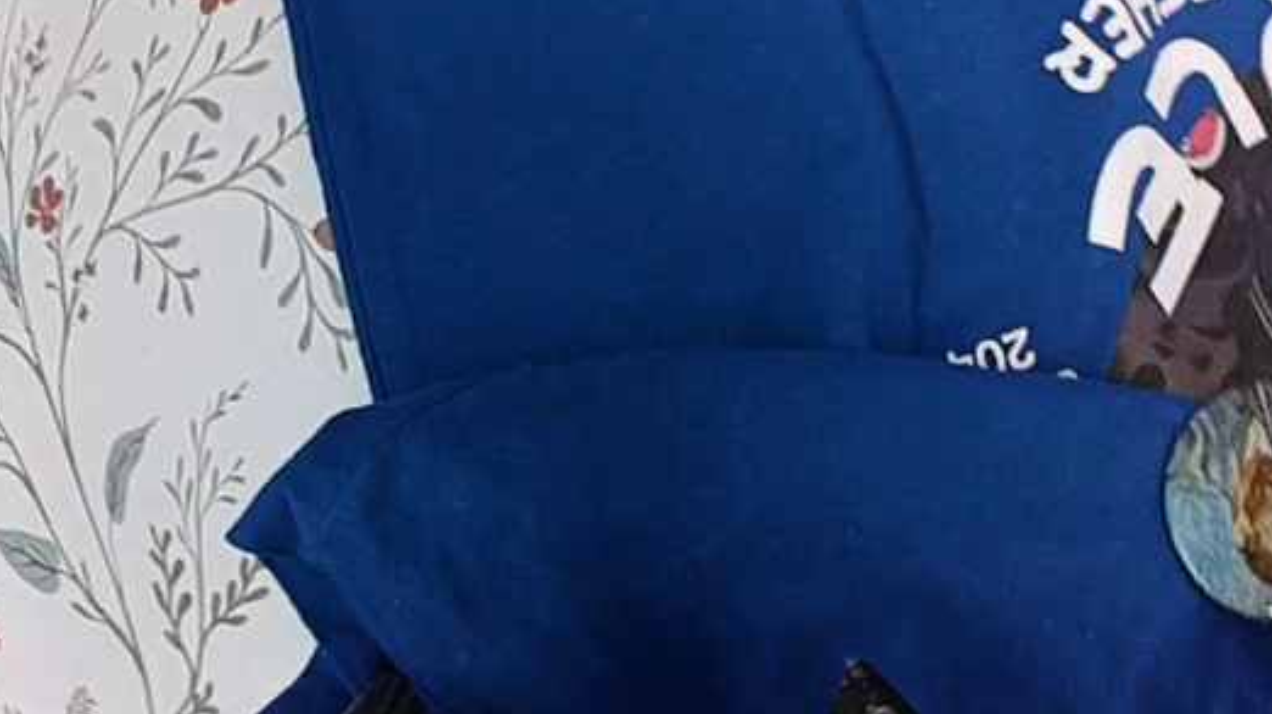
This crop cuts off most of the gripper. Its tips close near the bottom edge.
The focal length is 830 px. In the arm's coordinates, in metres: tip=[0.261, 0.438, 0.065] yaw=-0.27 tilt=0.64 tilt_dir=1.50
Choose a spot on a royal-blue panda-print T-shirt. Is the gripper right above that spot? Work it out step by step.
Royal-blue panda-print T-shirt: at (941, 37)
Going straight down, the gripper lands at: (653, 649)
Gap right in the picture ≈ 0.061 m
Gap up in the picture ≈ 0.109 m
Picture right, in the arm's axes = (cos(yaw), sin(yaw)) = (cos(-0.27), sin(-0.27)) = (0.964, -0.267)
Picture up, in the arm's axes = (-sin(yaw), cos(yaw)) = (0.267, 0.964)
Move = gap right · picture right + gap up · picture up = 0.061 · (0.964, -0.267) + 0.109 · (0.267, 0.964) = (0.088, 0.089) m
New position = tip + move = (0.261, 0.438) + (0.088, 0.089) = (0.349, 0.527) m
Length of the move = √(0.088² + 0.089²) = 0.125 m
Lined up (within 0.02 m)? 0.125 ≥ 0.02, so no
